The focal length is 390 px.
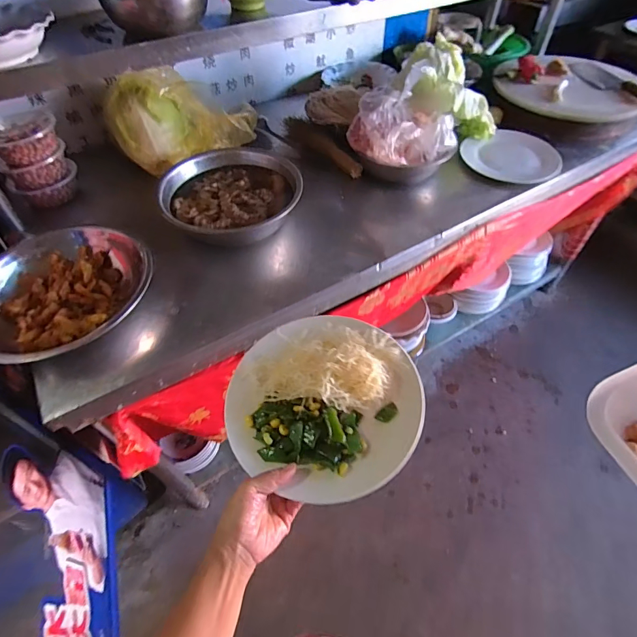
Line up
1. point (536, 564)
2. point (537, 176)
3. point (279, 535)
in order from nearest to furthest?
point (279, 535), point (537, 176), point (536, 564)

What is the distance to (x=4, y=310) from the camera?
68.8 cm

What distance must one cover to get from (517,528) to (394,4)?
1.806m

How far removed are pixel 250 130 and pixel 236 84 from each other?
1.158 ft

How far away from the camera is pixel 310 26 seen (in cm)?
123.5

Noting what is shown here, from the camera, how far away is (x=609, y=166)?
1189 mm

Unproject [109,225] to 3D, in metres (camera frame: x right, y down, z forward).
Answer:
(-0.576, -0.258, 1.072)

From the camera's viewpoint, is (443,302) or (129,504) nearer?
(129,504)

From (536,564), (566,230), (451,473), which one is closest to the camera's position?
(536,564)

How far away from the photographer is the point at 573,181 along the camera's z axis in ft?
3.568

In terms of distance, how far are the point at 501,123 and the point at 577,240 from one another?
761mm

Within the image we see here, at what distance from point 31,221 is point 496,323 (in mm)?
1736

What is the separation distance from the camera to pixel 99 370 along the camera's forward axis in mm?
695

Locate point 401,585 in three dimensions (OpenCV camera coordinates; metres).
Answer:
(0.244, 0.785, 1.182)

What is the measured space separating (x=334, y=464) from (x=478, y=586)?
41.12 inches

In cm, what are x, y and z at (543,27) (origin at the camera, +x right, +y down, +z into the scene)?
(84.7, -109.4, 145.0)

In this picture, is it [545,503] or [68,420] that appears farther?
[545,503]

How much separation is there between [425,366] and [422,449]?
0.344m

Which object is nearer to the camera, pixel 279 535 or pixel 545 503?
pixel 279 535

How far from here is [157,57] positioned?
2.656 ft

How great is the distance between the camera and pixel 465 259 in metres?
1.049

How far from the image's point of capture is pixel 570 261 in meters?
1.767

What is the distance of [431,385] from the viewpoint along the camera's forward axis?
61.37 inches
